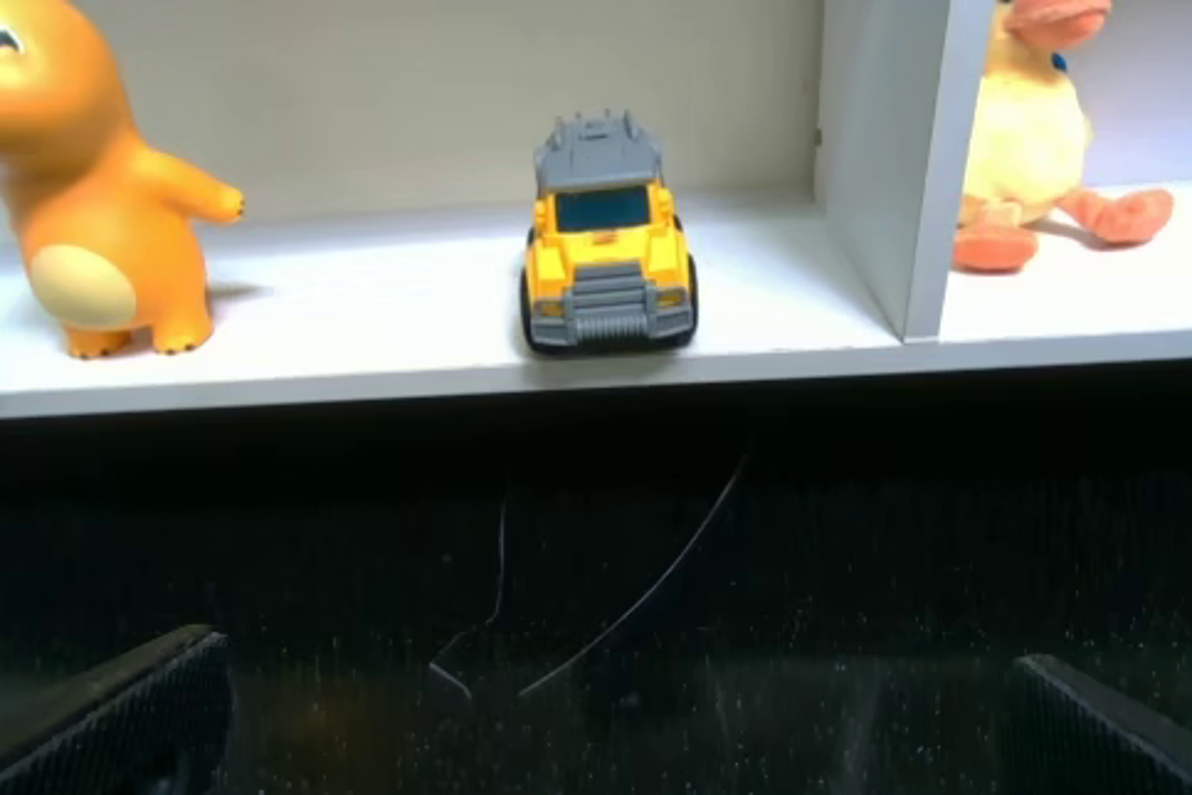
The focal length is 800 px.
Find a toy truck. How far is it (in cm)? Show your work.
Location: (608, 282)
Opposite edges: (529, 233), (682, 233)
Size in the image = 682 − 529 = 153 px
Actual size ≈ 5.3 cm
Depth = focal length × actual size / size in the image = 800 × 5.3 / 153 = 27.7 cm
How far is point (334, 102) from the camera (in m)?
0.433
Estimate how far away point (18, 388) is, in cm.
32.1
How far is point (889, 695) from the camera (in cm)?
27.2
